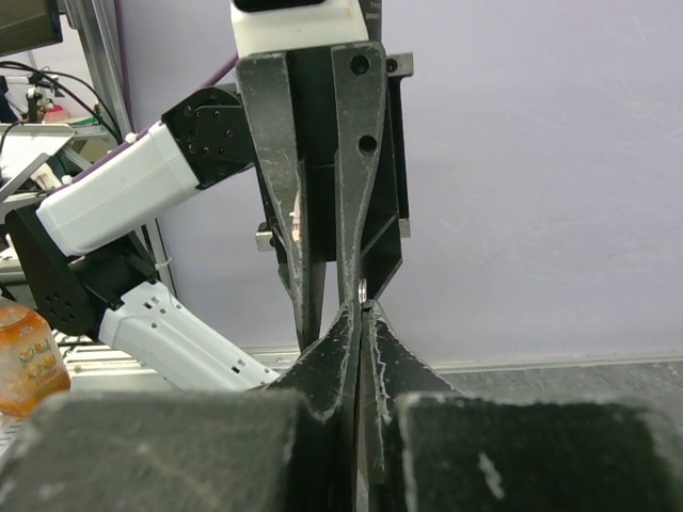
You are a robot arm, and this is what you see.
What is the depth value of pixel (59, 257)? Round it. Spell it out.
Forty-one centimetres.

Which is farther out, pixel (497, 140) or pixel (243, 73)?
Pixel (497, 140).

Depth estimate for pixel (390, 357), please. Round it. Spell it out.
Ten centimetres.

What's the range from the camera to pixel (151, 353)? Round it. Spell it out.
Forty-four centimetres.

